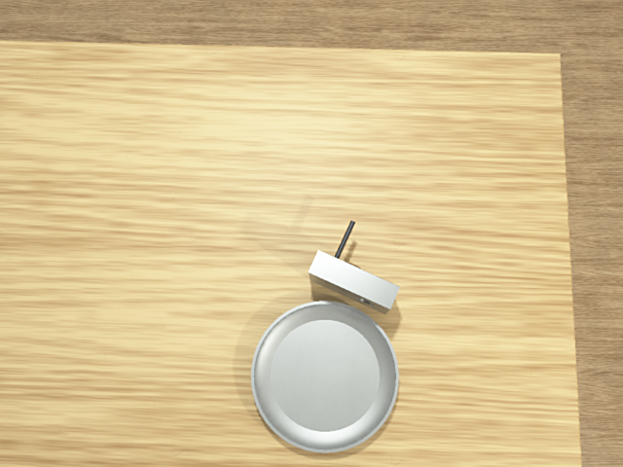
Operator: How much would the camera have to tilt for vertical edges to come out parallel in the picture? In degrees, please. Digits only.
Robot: 77
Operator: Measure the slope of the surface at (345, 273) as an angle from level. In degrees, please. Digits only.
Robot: 0
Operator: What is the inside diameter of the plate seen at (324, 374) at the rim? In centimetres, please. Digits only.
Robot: 14.2
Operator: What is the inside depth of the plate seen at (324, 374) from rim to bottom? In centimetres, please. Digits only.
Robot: 1.1
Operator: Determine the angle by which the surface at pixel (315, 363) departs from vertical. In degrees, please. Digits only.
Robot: 90
